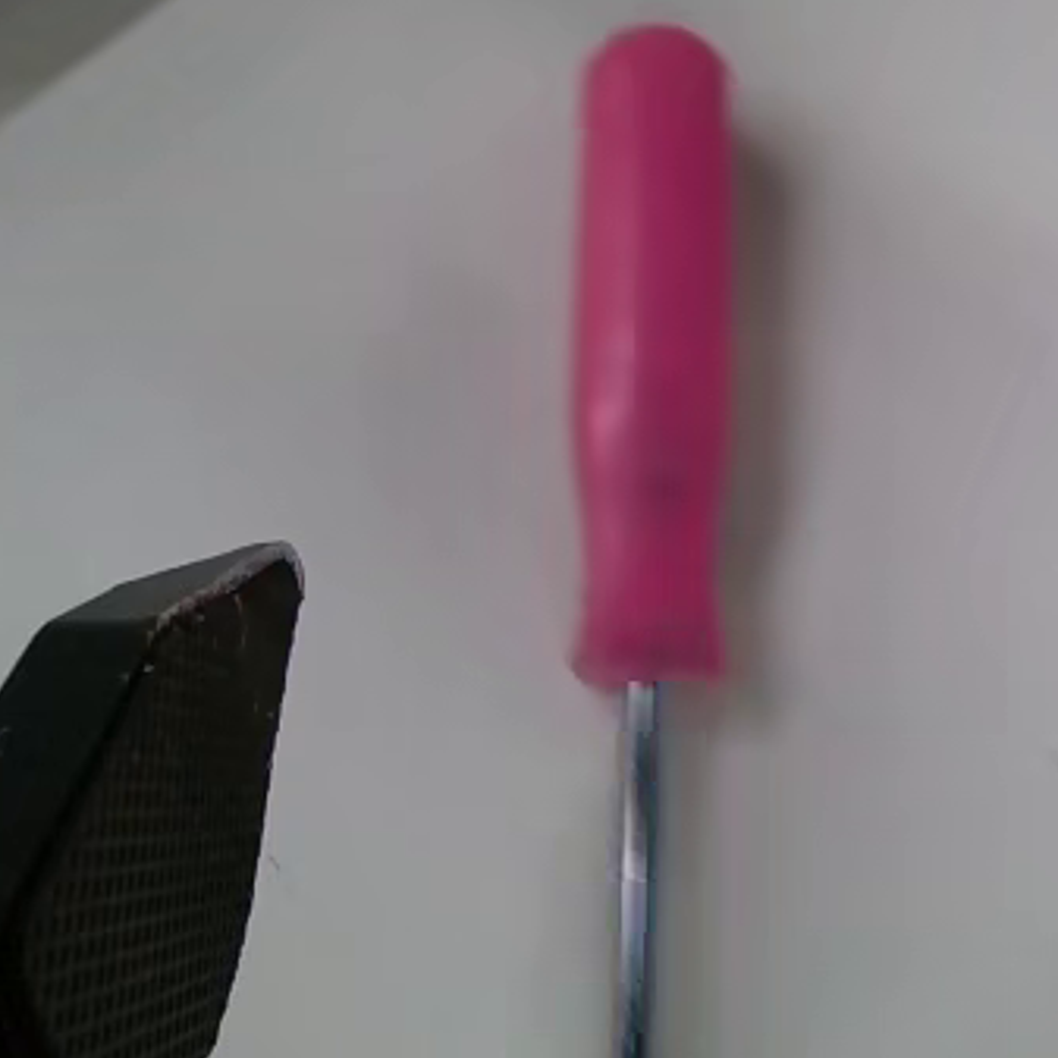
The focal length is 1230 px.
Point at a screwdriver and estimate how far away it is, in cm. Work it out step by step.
Location: (651, 394)
Opposite edges: (580, 628), (721, 631)
Size in the image = √((721 − 580)² + (631 − 628)²) = 141 px
True size ≈ 1.7 cm
Distance = focal length × true size ÷ size in the image = 1230 × 1.7 ÷ 141 = 14.8 cm
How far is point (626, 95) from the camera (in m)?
0.157
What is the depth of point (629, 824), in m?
0.145
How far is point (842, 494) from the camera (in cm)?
15.9
